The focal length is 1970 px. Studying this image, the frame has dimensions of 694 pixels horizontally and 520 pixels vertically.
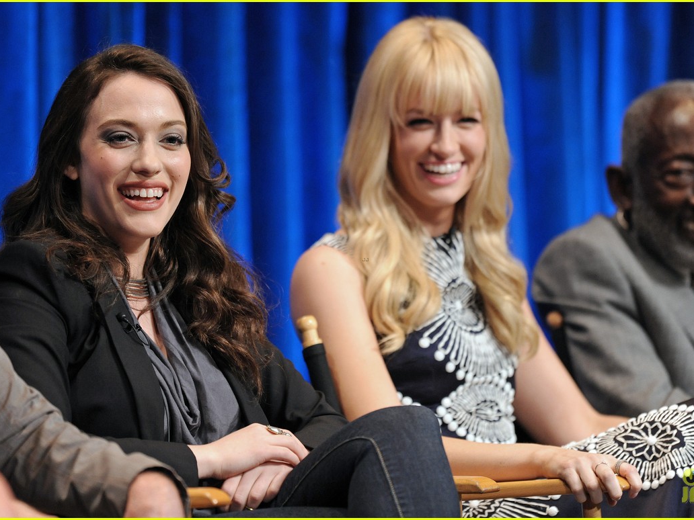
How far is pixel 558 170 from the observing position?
7118mm

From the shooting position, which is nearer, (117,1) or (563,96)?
(117,1)

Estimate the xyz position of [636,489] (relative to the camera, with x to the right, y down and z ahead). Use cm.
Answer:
(55, 43, 370)

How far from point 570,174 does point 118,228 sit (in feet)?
12.1

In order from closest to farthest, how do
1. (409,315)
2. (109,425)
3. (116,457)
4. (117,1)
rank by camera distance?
1. (116,457)
2. (109,425)
3. (409,315)
4. (117,1)

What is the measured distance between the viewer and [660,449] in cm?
411

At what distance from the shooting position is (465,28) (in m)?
5.04

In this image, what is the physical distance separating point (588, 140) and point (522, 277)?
7.48 ft

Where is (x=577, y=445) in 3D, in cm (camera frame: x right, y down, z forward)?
(53, 42, 450)

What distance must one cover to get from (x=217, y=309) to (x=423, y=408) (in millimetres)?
740

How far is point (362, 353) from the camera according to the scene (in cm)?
437

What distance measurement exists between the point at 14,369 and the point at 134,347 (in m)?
0.44

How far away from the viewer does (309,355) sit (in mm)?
4247

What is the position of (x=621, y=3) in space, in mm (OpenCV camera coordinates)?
(1031, -965, 7385)

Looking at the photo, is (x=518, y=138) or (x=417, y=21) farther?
(x=518, y=138)

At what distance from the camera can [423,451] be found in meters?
3.06

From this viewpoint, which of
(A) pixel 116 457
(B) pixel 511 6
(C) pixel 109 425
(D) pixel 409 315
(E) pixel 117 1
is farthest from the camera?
(B) pixel 511 6

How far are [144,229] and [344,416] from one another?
779mm

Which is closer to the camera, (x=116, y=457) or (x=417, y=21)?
(x=116, y=457)

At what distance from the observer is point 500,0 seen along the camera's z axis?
694 cm

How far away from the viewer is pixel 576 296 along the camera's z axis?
18.7 ft

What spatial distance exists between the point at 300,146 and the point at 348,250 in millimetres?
1662

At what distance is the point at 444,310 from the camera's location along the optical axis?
4.74m
